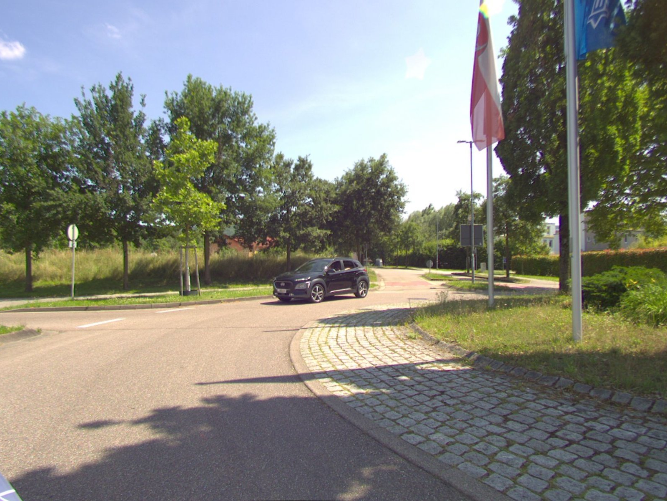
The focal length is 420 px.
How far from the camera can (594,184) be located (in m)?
9.79

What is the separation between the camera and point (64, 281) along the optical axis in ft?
85.8

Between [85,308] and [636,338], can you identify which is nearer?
[636,338]

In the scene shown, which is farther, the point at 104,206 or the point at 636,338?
the point at 104,206

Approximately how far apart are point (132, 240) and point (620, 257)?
115 ft

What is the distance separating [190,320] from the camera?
10.4 metres

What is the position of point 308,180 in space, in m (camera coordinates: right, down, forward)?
(-1.92, -5.06, 31.18)

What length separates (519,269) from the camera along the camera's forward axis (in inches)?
1861

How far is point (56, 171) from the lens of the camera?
23.1 m

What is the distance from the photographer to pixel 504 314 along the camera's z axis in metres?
8.03

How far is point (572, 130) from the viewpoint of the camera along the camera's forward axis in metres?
6.12

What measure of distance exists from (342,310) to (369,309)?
0.78m

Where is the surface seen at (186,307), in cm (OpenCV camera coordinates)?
(-531, 199, 1472)

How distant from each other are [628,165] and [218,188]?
18.7m

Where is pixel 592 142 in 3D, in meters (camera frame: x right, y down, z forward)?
(5.69, -2.32, 9.65)

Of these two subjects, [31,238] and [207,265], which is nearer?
[31,238]

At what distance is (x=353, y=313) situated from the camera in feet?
35.1

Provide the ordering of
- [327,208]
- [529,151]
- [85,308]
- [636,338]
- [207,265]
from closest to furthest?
[636,338]
[529,151]
[85,308]
[207,265]
[327,208]

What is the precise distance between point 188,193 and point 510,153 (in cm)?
1117

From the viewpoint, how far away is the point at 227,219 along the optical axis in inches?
973

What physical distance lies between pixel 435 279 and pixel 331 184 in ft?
33.8

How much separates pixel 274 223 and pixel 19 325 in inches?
799

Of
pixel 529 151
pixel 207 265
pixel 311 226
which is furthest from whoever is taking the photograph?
pixel 311 226
